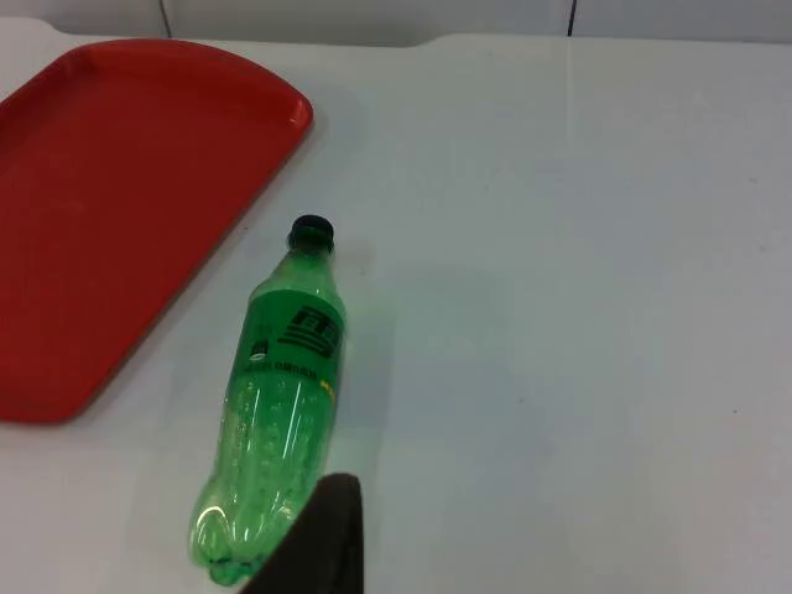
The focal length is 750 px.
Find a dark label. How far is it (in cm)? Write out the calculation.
Location: (300, 338)
Endpoints: (243, 328), (338, 351)
Size in pixels = √((338 - 243)² + (351 - 328)²) = 98 px
True size ≈ 5.7 cm
Distance from the camera = focal length × true size / size in pixels = 750 × 5.7 / 98 = 43.6 cm
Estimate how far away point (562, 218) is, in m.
0.56
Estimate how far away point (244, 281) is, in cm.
53.0
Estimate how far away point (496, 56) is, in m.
0.70
